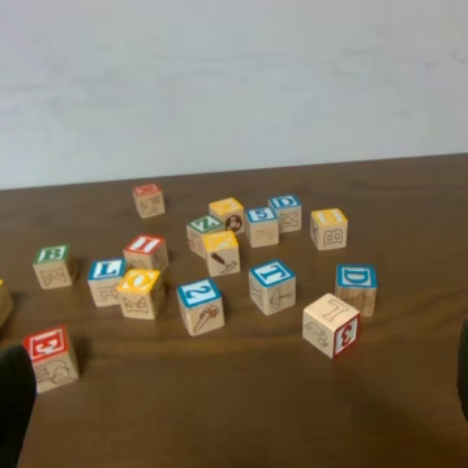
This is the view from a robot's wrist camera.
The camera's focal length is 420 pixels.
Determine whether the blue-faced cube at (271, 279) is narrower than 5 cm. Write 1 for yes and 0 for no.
1
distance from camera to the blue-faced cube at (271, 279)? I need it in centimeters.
34.6 cm.
